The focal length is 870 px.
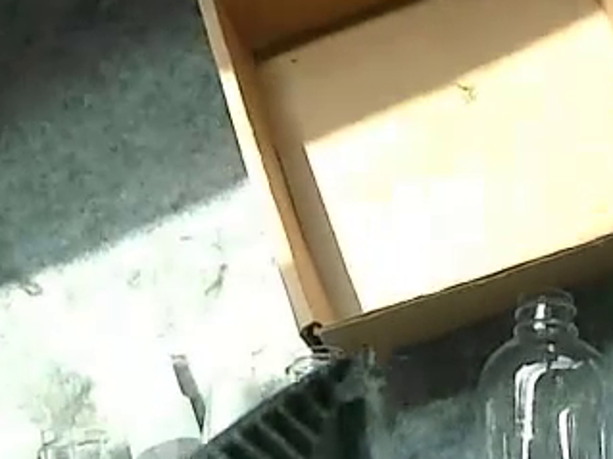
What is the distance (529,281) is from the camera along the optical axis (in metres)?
0.27

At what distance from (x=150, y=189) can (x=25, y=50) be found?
0.10 meters

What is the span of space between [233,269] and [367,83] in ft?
0.31

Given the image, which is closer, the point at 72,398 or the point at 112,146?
the point at 72,398

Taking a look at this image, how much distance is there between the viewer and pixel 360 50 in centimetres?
35.8

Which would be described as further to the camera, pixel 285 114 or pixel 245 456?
pixel 285 114

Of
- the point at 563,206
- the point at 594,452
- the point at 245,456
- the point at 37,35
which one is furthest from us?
the point at 37,35

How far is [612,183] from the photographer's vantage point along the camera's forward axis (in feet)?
0.99

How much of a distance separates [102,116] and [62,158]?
2.4 centimetres

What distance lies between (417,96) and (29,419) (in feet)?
0.61

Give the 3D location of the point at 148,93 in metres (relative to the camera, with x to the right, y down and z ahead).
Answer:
(-0.066, -0.058, 0.376)

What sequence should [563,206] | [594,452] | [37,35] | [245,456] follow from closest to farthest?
1. [245,456]
2. [594,452]
3. [563,206]
4. [37,35]

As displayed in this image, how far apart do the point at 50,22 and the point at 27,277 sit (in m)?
0.13

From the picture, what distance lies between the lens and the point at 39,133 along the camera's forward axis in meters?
0.38

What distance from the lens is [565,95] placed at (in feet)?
1.07

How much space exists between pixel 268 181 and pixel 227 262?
5.0 cm

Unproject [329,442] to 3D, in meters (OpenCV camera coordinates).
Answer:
(0.003, 0.029, 0.117)

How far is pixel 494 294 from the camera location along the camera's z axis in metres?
0.27

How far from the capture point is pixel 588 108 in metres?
0.32

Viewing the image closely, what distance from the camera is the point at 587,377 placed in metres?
0.28

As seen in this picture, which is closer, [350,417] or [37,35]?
[350,417]

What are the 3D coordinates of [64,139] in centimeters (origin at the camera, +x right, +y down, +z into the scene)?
(-10.0, -3.8, 37.5)

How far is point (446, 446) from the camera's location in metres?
0.28
